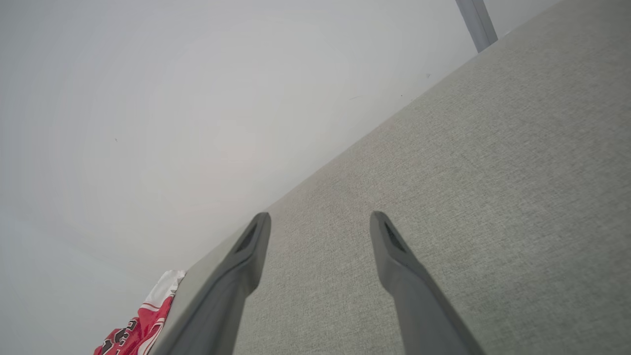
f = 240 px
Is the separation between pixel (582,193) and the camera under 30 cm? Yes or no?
Yes.
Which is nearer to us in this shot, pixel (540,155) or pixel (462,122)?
pixel (540,155)
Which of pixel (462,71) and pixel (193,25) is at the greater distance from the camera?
pixel (193,25)
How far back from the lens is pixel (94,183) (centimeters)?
66.9
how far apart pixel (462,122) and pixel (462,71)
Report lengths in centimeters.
13.6
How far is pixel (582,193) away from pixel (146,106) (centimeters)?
70.8
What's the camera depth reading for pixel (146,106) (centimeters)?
55.7
